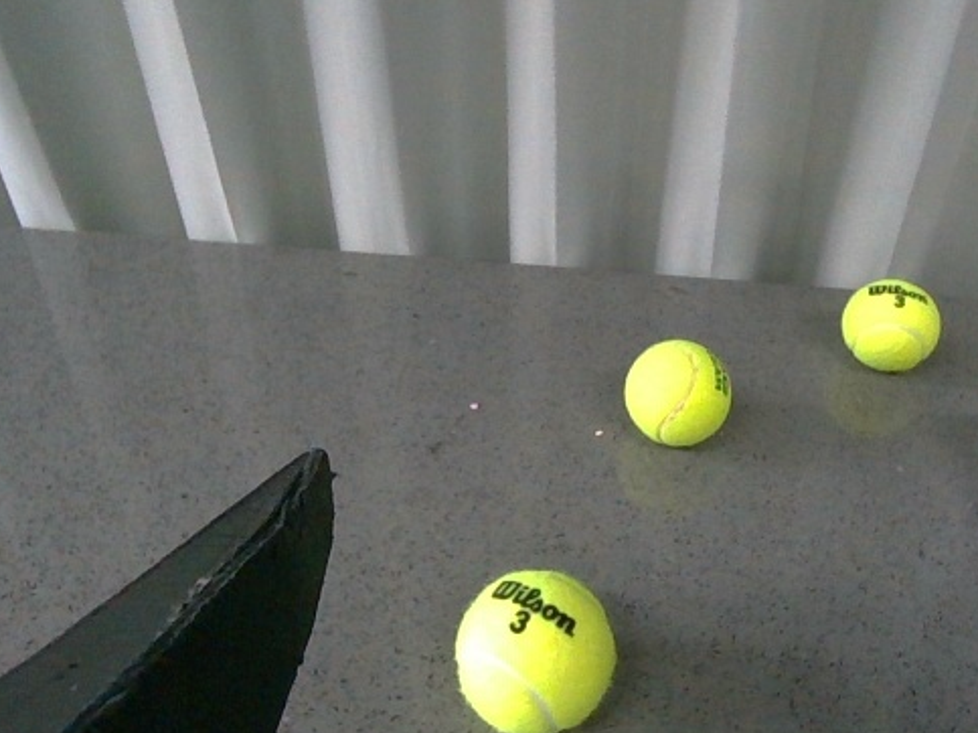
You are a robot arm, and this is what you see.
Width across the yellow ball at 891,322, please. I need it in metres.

0.068 m.

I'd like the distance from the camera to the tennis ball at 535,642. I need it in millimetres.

328 mm.

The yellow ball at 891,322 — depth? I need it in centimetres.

58.0 cm.

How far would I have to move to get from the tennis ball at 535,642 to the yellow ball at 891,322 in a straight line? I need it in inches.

14.6 in.

